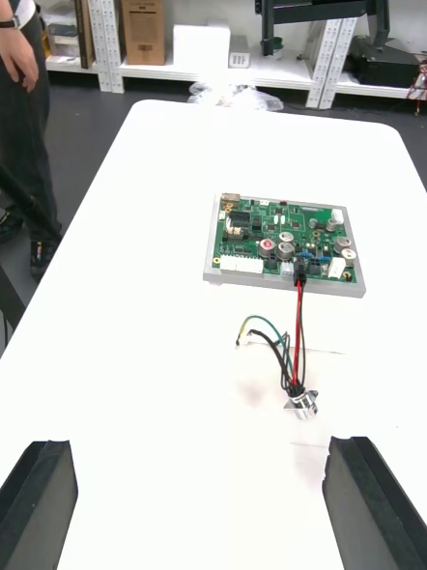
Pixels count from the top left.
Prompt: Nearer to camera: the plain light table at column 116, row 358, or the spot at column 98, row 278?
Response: I'd say the plain light table at column 116, row 358.

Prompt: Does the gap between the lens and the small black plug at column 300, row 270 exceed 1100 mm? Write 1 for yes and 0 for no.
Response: 0

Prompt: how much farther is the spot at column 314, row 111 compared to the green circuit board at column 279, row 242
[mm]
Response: Approximately 2084 mm.

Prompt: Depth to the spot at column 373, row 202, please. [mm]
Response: Estimated at 824 mm.

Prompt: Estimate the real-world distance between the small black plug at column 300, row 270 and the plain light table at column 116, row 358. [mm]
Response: Roughly 283 mm in a straight line.

